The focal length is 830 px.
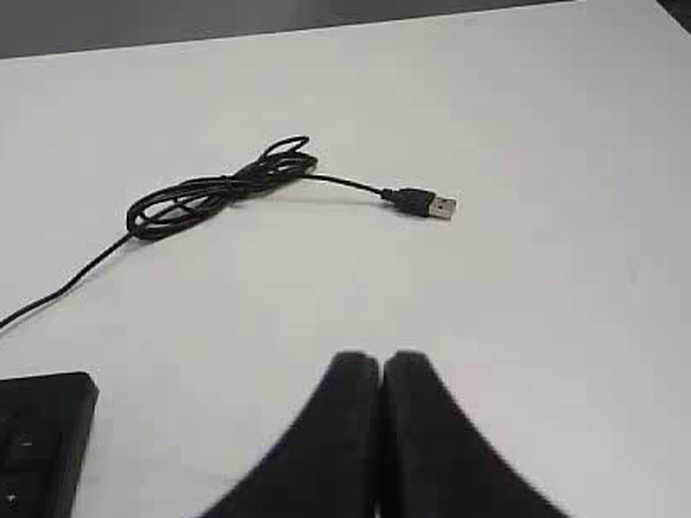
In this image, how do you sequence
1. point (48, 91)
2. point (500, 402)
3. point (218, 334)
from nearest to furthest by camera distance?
1. point (500, 402)
2. point (218, 334)
3. point (48, 91)

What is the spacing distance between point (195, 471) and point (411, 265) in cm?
14.6

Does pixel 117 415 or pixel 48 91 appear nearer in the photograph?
pixel 117 415

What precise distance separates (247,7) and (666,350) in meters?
0.845

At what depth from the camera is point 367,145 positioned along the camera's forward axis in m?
0.499

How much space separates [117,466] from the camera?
0.331m

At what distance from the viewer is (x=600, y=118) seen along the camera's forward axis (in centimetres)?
50.2

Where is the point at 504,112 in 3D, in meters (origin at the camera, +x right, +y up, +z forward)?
(0.100, 0.093, 0.518)

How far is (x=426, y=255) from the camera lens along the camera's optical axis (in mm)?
414

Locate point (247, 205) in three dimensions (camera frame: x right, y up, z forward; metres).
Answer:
(-0.054, 0.030, 0.460)

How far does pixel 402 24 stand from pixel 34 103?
27.4 cm

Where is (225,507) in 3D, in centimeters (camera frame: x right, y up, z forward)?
(-1.1, -2.2, 7.6)

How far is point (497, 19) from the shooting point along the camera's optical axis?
2.060 feet

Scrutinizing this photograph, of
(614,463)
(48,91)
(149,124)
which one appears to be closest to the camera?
(614,463)

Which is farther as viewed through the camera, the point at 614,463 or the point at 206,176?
the point at 206,176

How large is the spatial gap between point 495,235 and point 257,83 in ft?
0.762

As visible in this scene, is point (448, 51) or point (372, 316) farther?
point (448, 51)

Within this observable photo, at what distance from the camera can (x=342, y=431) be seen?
0.091 metres

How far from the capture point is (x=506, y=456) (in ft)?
1.042

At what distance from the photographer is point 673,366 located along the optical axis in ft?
1.132

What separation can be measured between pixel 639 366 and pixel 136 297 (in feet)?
0.764

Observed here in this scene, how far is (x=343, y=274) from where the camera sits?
0.408 m

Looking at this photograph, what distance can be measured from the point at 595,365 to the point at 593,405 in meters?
0.022
